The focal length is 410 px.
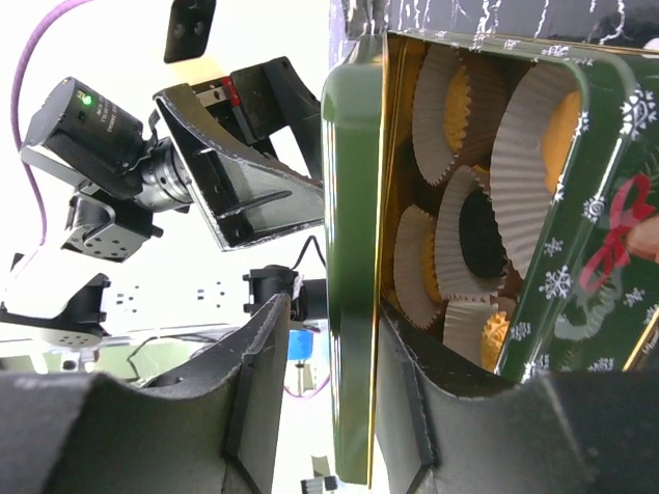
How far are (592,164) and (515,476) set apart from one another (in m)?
0.085

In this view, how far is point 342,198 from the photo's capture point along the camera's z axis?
11.2cm

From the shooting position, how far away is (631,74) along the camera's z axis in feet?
0.305

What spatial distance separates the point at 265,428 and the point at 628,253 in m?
0.110

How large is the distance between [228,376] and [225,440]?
1.3 centimetres

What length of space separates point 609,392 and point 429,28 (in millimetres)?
324

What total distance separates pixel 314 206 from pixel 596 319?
0.151 metres

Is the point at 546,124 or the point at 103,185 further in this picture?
the point at 103,185

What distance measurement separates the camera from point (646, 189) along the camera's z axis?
0.103 m

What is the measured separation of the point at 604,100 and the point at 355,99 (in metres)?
0.058

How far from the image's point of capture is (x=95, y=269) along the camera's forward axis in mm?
411

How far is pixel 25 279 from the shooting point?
43.2cm

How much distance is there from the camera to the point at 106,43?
69.6 cm

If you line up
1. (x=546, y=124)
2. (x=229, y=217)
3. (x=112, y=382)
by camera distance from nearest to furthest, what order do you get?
(x=112, y=382), (x=546, y=124), (x=229, y=217)

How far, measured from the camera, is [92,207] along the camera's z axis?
13.35 inches

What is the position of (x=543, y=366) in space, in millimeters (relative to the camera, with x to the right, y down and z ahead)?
(70, 39, 131)

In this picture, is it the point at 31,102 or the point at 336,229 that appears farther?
the point at 31,102

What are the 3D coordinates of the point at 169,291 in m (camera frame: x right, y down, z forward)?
(-0.219, 0.060, 0.557)

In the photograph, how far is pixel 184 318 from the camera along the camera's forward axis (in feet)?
1.839

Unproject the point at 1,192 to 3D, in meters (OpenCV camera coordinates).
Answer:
(-0.577, -0.096, 0.712)

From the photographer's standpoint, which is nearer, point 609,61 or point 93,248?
point 609,61

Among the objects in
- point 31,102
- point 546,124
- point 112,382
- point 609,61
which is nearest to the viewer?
point 112,382

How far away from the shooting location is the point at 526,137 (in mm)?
163
